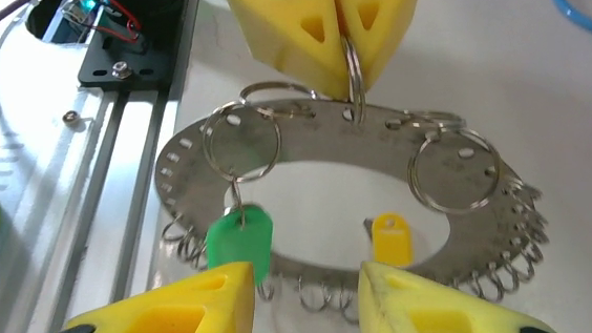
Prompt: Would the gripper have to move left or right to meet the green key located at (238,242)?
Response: Hmm, left.

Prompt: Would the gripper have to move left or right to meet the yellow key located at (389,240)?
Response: Hmm, right.

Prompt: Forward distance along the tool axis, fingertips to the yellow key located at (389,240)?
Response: The yellow key located at (389,240) is 0.110 m ahead.

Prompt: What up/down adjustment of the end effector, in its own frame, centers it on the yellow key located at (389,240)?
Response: The TCP, moving up or down in the gripper frame to center on the yellow key located at (389,240), needs to go 0.083 m down.

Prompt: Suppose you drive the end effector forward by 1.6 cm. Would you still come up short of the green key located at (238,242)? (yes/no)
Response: yes

